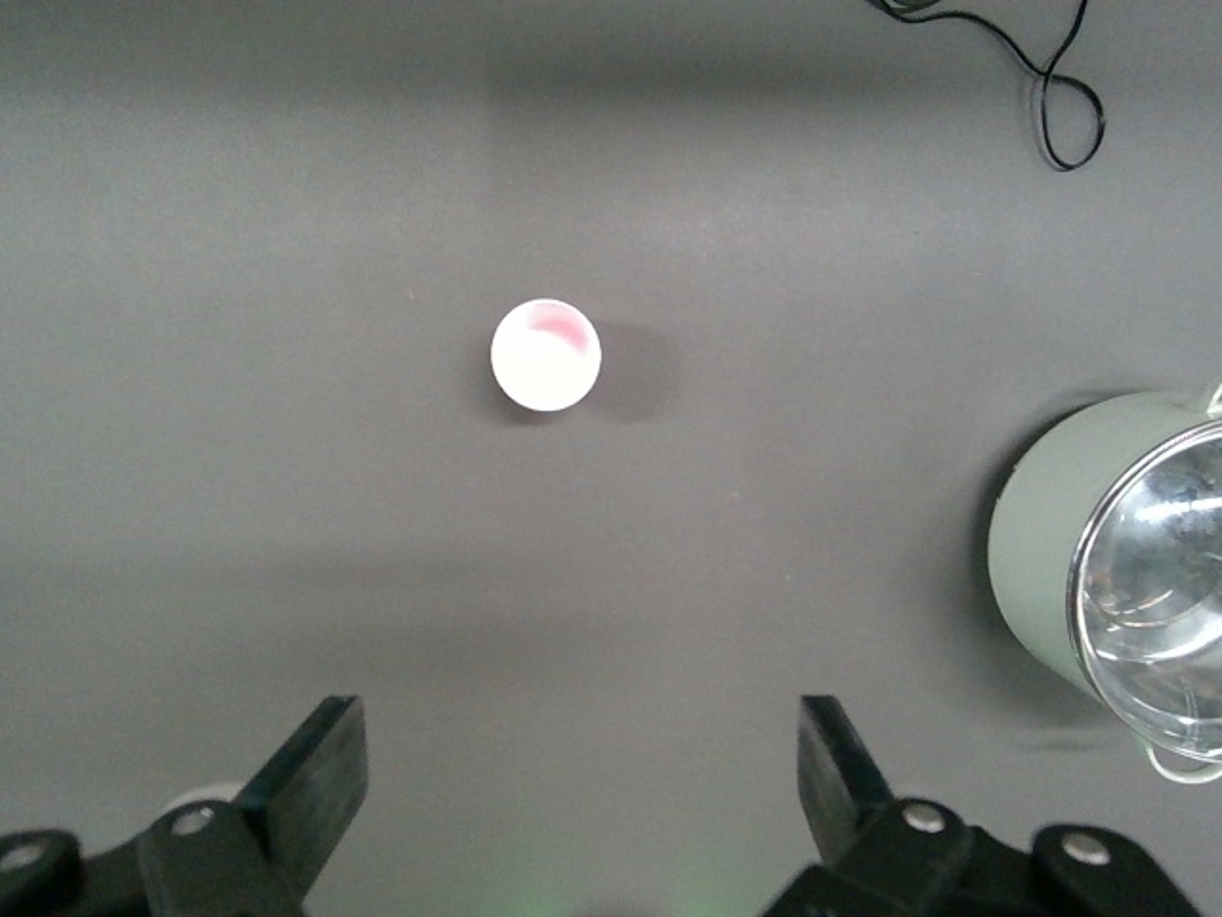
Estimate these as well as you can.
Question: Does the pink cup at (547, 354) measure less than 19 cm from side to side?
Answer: Yes.

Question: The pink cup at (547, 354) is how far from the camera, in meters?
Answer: 0.574 m.

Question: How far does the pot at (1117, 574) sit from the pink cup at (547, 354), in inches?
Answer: 19.8 in.

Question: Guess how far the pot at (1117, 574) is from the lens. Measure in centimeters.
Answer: 60.6 cm.

